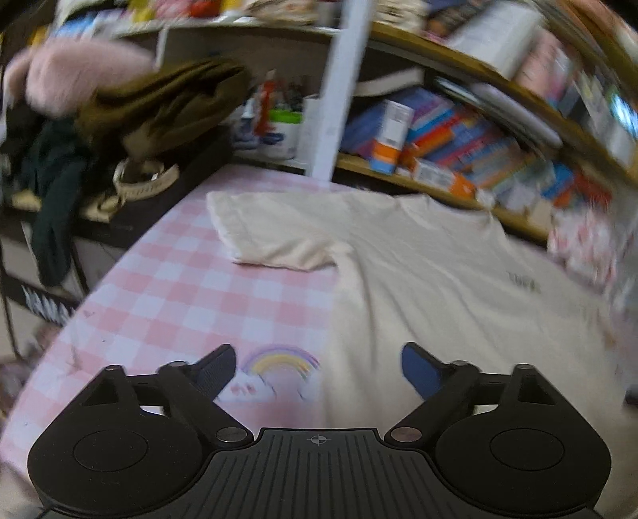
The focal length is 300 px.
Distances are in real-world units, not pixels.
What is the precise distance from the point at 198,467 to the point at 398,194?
0.610 metres

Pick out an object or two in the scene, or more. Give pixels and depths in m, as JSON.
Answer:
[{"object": "bookshelf", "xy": [478, 159], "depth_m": 0.563}]

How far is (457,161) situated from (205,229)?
1.761 ft

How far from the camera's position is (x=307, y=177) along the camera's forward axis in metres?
0.525

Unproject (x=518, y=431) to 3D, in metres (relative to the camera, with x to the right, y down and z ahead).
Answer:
(0.047, 0.038, 0.052)

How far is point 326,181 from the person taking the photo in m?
0.541

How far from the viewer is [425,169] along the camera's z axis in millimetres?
541

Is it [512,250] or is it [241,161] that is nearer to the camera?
[512,250]

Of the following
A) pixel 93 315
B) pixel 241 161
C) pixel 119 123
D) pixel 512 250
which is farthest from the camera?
pixel 241 161

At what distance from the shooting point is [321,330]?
24.3 cm

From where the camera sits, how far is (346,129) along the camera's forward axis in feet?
1.846

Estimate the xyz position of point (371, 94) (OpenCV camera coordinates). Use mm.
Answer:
(94, -328, 466)

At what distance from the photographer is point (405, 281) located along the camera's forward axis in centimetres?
31.5

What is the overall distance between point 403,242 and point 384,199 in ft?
0.460

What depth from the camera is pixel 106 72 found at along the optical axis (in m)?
0.317

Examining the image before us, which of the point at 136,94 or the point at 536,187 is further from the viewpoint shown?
the point at 536,187

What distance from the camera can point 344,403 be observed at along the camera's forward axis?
0.615ft

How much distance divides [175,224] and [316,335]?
22.3 cm
